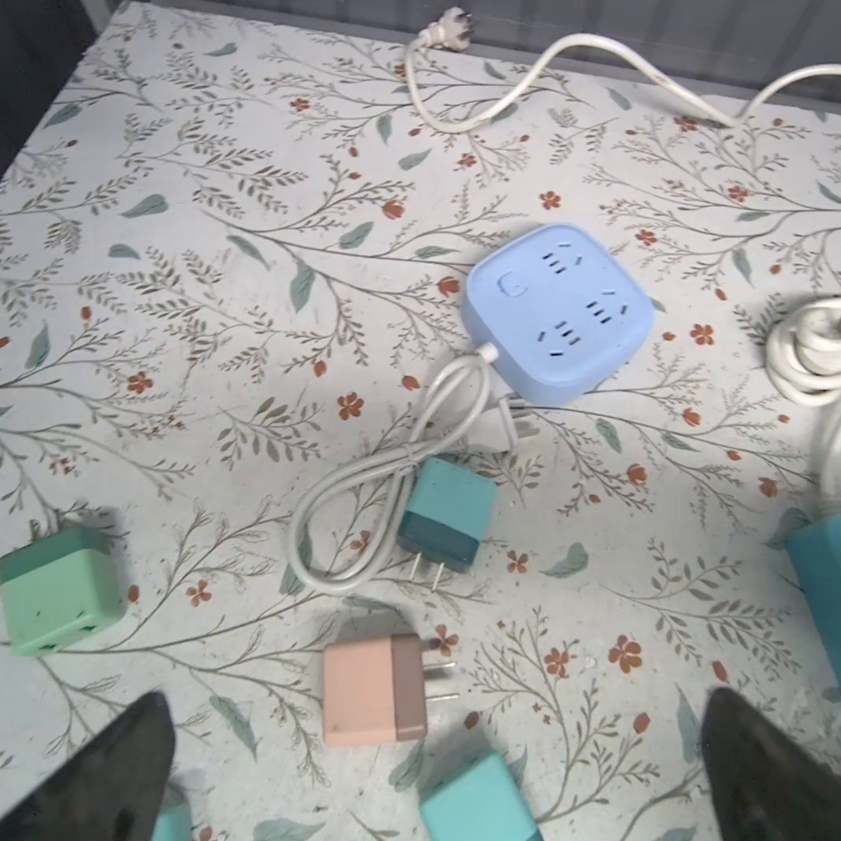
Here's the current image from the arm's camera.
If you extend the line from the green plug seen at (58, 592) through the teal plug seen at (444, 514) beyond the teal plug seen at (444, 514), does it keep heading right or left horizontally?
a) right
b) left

a)

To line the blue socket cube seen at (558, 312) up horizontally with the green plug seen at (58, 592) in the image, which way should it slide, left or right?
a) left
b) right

a)

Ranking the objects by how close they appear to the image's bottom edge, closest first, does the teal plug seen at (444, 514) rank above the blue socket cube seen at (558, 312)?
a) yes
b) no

a)

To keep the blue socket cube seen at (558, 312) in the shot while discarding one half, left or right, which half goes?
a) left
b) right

a)

